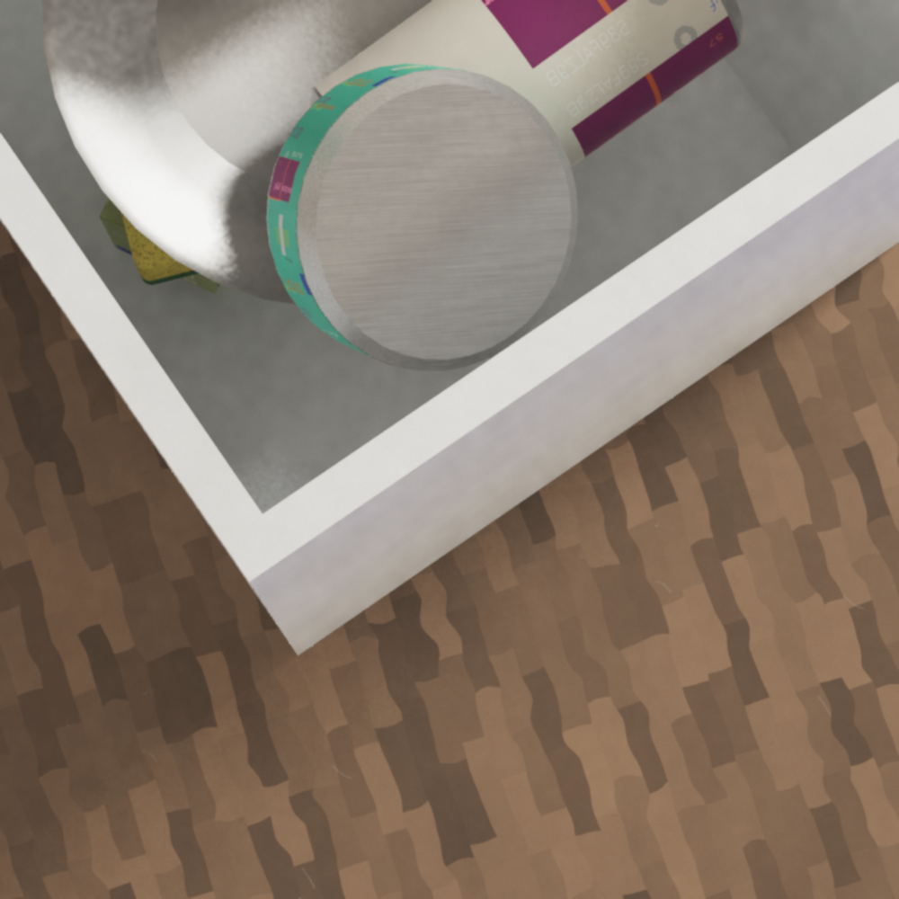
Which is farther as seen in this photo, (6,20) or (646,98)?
(6,20)

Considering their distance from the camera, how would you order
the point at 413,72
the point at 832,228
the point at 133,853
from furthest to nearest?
the point at 133,853 → the point at 832,228 → the point at 413,72

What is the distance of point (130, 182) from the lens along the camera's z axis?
28.70 inches

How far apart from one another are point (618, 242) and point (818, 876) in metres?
0.232

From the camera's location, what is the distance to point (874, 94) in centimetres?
74.9

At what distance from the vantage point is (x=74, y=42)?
2.372 ft

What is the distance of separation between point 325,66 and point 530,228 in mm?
124

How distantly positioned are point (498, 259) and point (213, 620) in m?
0.215

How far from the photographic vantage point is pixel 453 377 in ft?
2.758

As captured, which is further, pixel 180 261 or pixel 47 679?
pixel 47 679

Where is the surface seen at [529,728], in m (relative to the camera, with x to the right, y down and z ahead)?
(0.027, 0.096, 0.823)

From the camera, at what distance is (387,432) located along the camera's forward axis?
0.617 m

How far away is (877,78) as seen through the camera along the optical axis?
0.738 meters

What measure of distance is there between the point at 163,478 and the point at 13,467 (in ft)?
0.174

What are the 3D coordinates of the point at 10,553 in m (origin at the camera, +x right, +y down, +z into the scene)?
(-0.153, 0.036, 0.832)

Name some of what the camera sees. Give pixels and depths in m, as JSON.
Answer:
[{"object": "can", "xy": [422, 215], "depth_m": 0.661}]

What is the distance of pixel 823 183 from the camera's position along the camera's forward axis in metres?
0.629

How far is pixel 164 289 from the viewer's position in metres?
0.845
